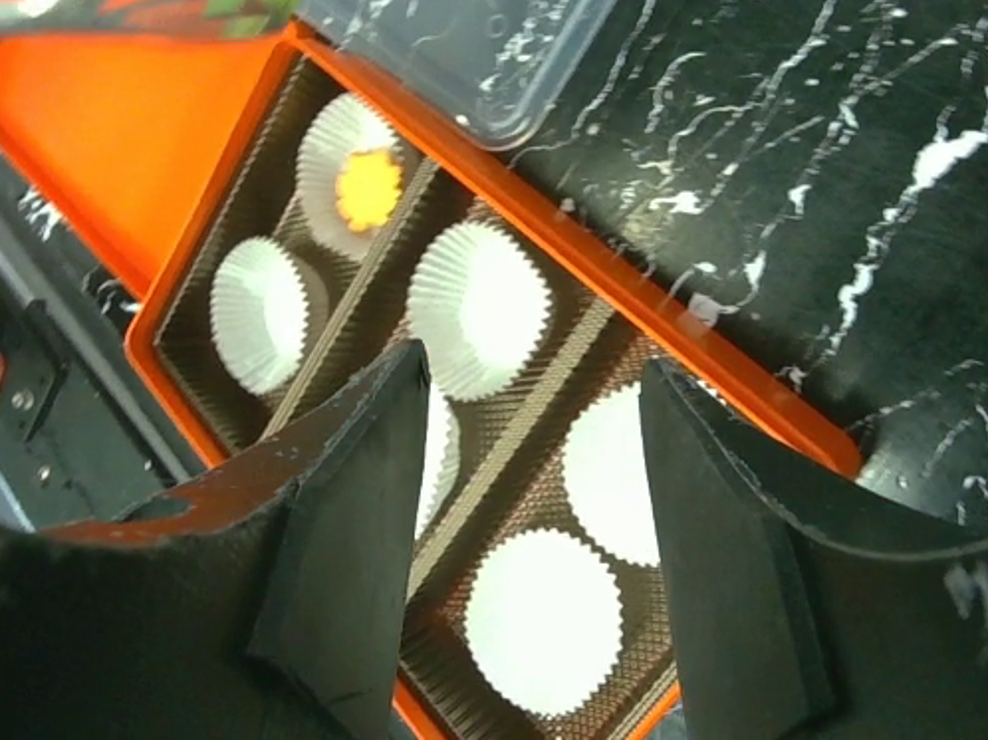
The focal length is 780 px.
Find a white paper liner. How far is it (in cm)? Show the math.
Location: (546, 606)
Edges: (483, 559), (604, 680)
Size in the image = sqrt((604 - 483)^2 + (680 - 559)^2) = 171 px
True size: about 6.8 cm
Distance = focal length * true size / size in the image = 780 * 6.8 / 171 = 31.0 cm
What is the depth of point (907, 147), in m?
0.29
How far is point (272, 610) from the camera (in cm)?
6.7
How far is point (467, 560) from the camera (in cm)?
33.9
